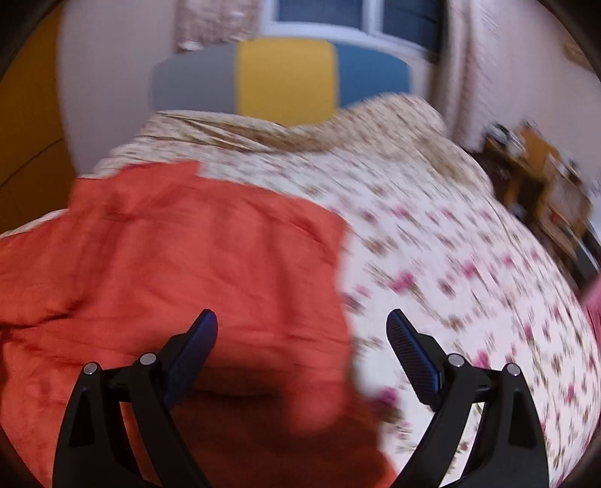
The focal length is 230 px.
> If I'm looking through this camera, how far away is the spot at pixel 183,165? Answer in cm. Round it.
26 centimeters.
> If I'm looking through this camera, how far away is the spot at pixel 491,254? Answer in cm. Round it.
23 centimeters.
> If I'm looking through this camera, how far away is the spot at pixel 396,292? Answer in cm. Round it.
19 centimeters.
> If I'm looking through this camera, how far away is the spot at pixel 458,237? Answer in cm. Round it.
25 centimeters.
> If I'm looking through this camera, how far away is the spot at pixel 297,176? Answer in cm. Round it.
33 centimeters.
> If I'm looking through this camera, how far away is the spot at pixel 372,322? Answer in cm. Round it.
17 centimeters.
